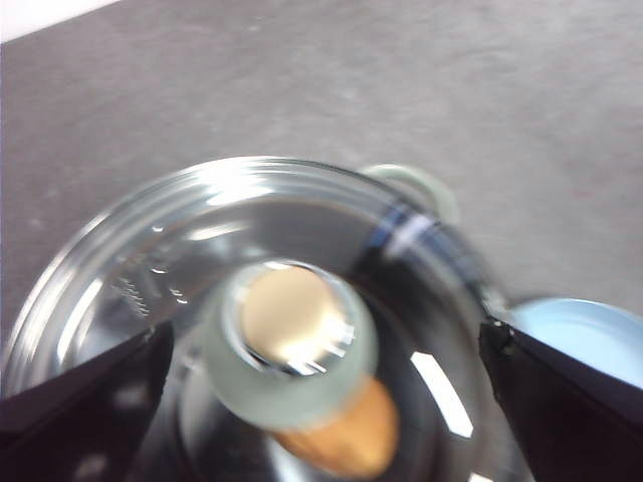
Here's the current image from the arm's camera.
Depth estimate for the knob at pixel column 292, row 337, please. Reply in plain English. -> The knob at pixel column 292, row 337 sits about 17.2 centimeters away.
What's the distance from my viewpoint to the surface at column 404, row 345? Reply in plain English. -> About 31.1 centimeters from the camera.
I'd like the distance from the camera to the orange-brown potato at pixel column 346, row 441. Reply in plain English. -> About 23.9 centimeters from the camera.
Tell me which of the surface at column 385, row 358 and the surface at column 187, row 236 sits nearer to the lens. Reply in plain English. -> The surface at column 187, row 236, it seems.
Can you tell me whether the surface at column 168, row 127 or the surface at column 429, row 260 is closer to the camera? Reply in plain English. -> Closer: the surface at column 429, row 260
